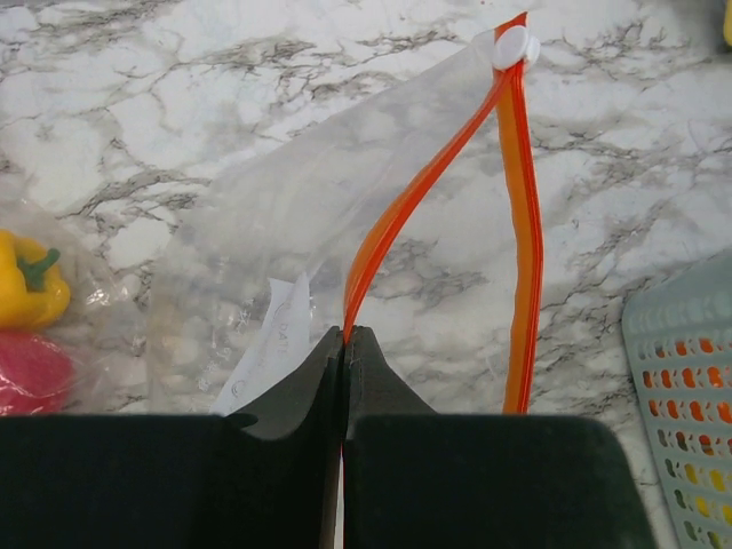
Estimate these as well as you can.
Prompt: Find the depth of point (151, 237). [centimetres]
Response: 36.9 cm

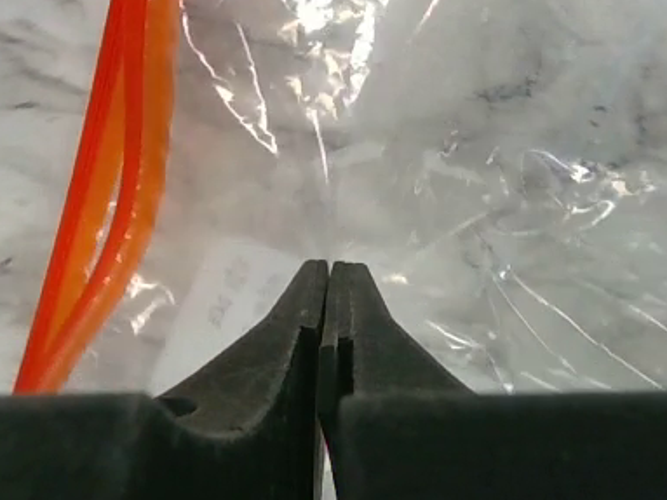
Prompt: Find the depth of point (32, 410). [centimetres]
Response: 3.6 cm

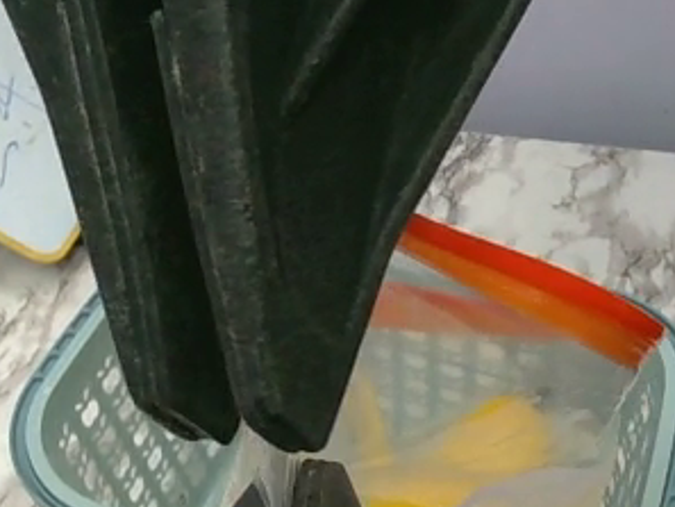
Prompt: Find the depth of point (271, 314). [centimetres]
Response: 9.5 cm

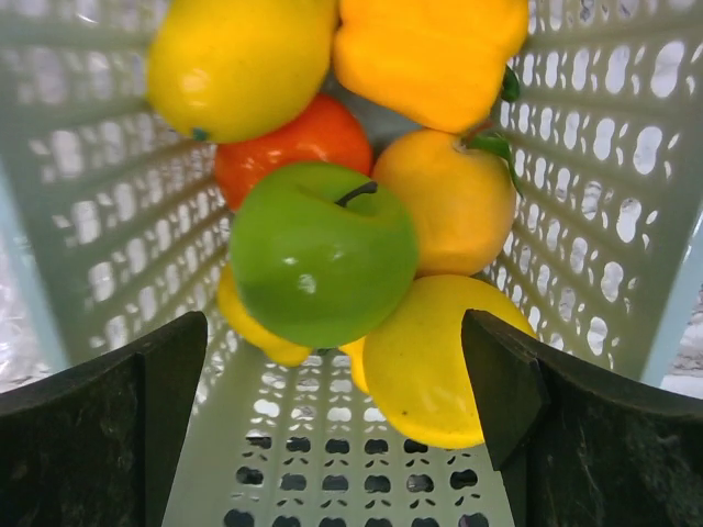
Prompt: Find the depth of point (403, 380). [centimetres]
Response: 17.5 cm

